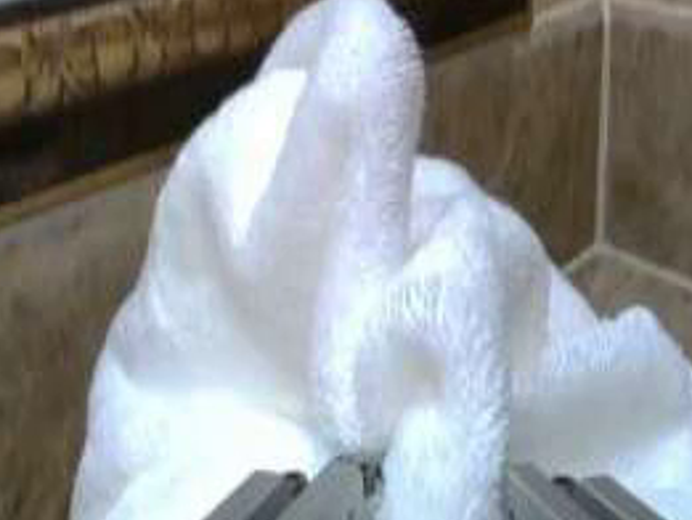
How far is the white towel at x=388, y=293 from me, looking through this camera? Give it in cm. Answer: 18.6 centimetres
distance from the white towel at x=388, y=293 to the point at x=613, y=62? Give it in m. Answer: 0.357 metres
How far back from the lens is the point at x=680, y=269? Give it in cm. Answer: 49.7 centimetres
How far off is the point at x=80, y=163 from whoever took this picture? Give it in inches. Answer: 11.5 inches
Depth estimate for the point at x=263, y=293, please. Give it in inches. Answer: 7.8 inches
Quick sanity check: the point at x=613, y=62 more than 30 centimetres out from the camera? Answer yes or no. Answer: yes
